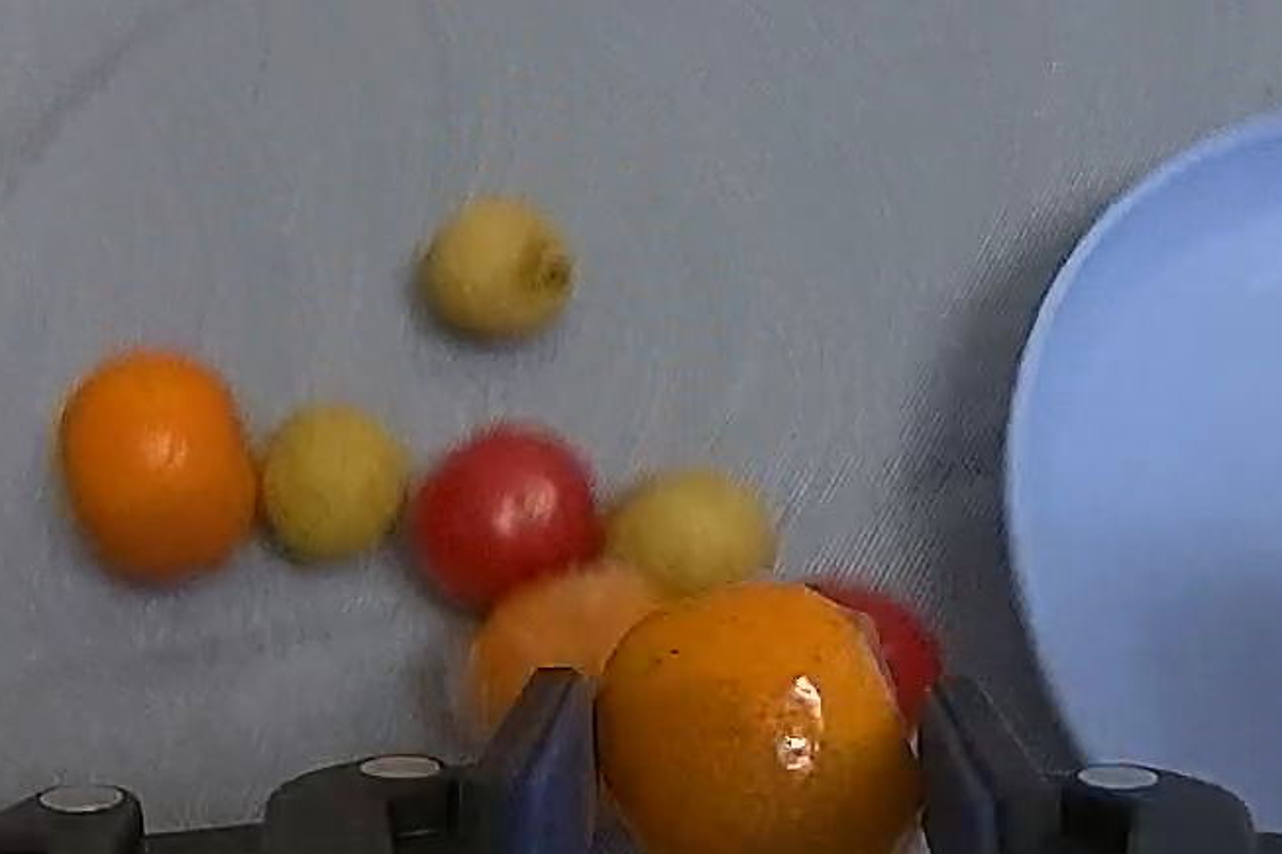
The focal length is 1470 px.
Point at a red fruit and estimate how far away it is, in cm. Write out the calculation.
Pixel: (505, 509)
Edges: (415, 553), (588, 472)
Size in pixels = sqrt((588 - 415)^2 + (553 - 472)^2) = 191 px
True size ≈ 3.1 cm
Depth = focal length * true size / size in pixels = 1470 * 3.1 / 191 = 23.9 cm
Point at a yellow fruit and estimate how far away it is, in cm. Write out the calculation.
Pixel: (330, 472)
Edges: (333, 405), (333, 560)
Size in pixels = 560 - 405 = 155 px
True size ≈ 2.6 cm
Depth = focal length * true size / size in pixels = 1470 * 2.6 / 155 = 24.7 cm
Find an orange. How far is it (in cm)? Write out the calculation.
Pixel: (756, 756)
Edges: (627, 822), (892, 690)
Size in pixels = sqrt((892 - 627)^2 + (822 - 690)^2) = 296 px
True size ≈ 3.1 cm
Depth = focal length * true size / size in pixels = 1470 * 3.1 / 296 = 15.4 cm
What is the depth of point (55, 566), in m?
0.241
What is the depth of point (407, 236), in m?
0.289
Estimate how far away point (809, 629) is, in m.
0.152
